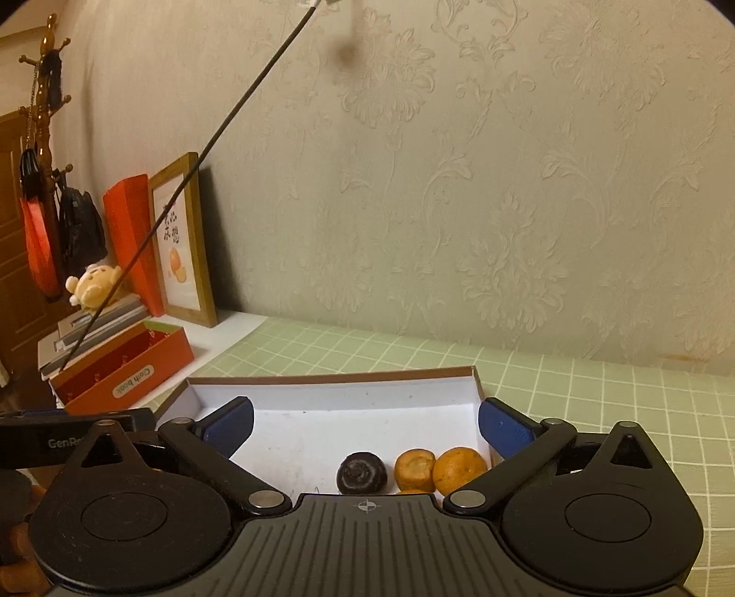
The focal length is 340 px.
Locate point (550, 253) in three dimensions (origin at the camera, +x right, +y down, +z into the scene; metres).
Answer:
(0.200, -0.069, 0.333)

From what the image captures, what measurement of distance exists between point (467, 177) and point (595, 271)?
0.176m

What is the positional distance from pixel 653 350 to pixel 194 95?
847 millimetres

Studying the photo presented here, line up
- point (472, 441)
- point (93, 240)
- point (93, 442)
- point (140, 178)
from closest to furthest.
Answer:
point (93, 442), point (472, 441), point (140, 178), point (93, 240)

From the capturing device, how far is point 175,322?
0.694 metres

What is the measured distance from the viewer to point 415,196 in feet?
1.288

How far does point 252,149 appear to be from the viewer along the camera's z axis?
0.491m

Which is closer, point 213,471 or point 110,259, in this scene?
point 213,471

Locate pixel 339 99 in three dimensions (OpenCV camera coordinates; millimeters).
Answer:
(-36, -280, 380)

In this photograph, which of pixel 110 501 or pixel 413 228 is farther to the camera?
pixel 413 228

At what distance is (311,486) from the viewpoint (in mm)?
255

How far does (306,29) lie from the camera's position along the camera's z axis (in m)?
0.346

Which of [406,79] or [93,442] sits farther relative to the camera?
[406,79]

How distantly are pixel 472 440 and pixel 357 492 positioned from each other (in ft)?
0.364

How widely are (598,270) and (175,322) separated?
786mm

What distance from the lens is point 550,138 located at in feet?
0.915

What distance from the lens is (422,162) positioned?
0.368 m

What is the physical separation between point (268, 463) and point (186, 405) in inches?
5.59

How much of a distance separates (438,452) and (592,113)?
35.6cm

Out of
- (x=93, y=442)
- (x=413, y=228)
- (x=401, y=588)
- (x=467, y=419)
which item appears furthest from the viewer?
(x=413, y=228)

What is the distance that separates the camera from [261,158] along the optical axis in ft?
1.612

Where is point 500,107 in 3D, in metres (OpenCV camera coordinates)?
(0.138, -0.218, 0.291)

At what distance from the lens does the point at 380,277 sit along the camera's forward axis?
47.0cm
